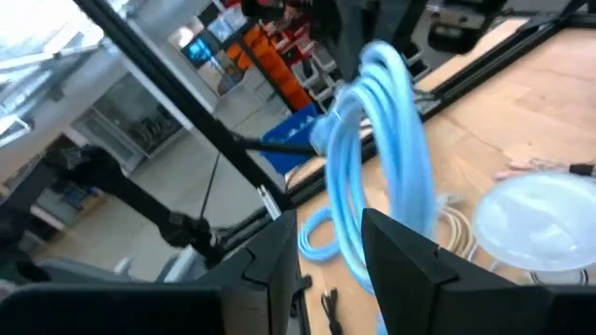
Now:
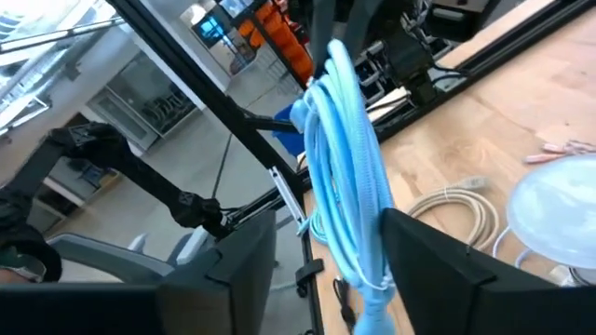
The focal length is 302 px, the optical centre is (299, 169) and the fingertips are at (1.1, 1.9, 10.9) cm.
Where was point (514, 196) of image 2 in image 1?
[479, 208]
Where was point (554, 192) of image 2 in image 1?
[517, 204]
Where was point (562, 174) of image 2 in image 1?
[523, 188]
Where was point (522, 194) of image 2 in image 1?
[487, 206]
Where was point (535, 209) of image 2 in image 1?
[499, 220]
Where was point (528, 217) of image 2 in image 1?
[493, 227]
